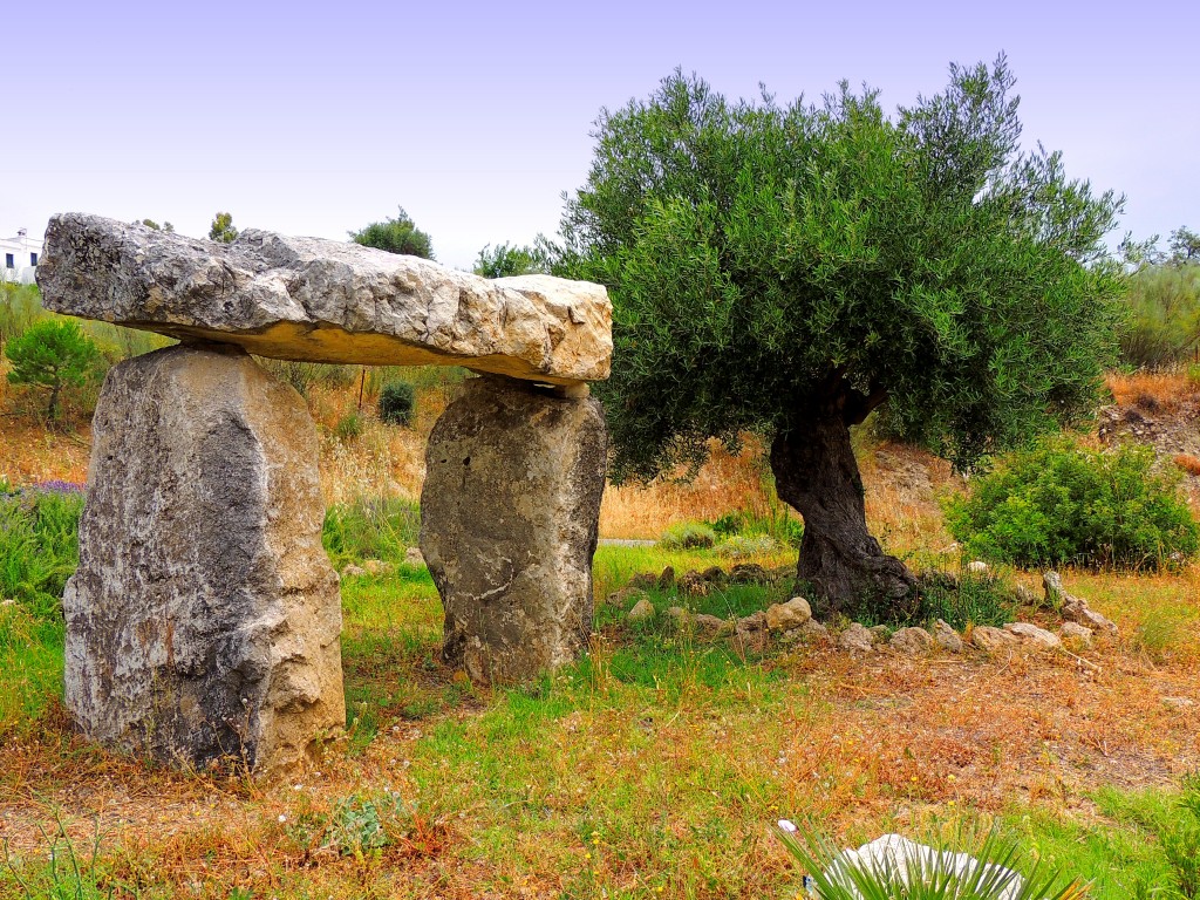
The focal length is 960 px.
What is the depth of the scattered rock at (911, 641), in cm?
757.0
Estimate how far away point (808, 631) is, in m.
7.801
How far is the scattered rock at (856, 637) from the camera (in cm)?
759.4
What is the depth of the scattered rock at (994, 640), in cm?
766.4
